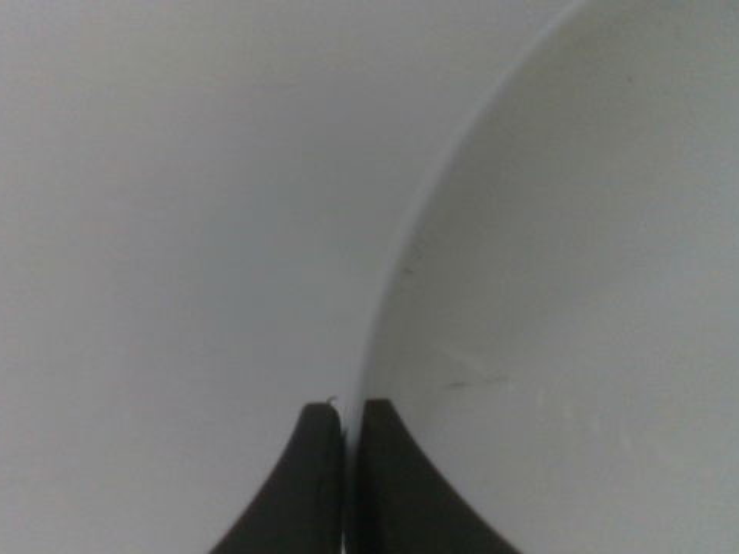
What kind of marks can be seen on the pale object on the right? It has a few small dark scuffs or specks on its otherwise plain surface.
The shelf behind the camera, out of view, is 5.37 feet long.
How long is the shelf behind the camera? 5.37 feet
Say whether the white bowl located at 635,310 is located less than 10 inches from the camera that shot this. yep
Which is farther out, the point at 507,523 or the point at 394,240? the point at 394,240
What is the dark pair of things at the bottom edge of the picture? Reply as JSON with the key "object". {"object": "gripper fingers"}
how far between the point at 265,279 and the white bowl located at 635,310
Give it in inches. 5.3 inches
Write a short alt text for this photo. A dim, blurry close-up of dark gripper fingers at the curved edge of a pale, round-edged object against a plain grey background.
